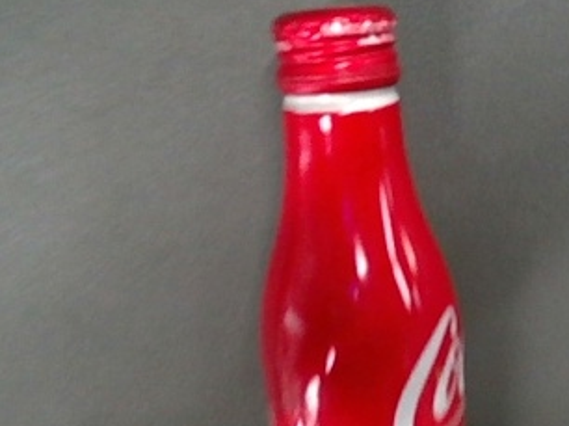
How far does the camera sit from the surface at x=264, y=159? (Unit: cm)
About 19.0 centimeters.

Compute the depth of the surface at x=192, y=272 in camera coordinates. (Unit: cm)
19.9 centimeters.

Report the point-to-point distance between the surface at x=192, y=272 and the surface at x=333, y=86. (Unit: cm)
Roughly 7.6 centimeters in a straight line.

